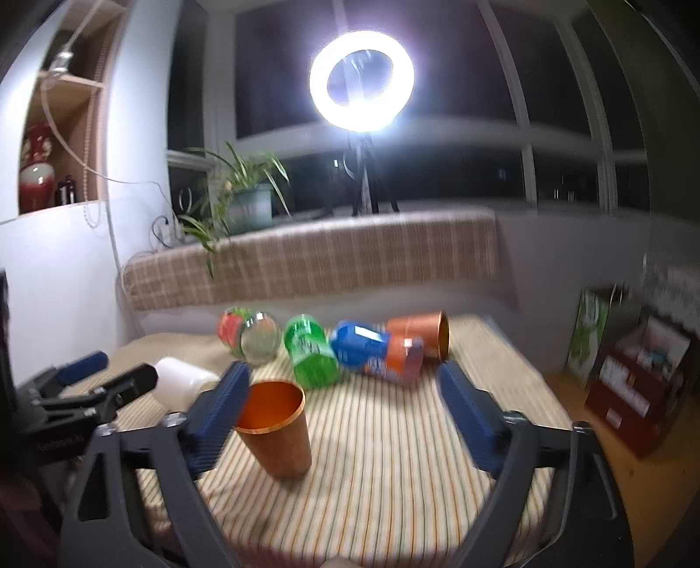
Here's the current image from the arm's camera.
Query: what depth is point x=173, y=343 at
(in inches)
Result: 20.0 inches.
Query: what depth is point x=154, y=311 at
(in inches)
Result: 23.0 inches.
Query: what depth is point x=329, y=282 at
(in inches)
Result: 20.8 inches.
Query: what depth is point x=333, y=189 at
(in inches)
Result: 47.9 inches.
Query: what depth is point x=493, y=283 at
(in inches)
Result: 20.2 inches.
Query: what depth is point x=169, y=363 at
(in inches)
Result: 11.6 inches.
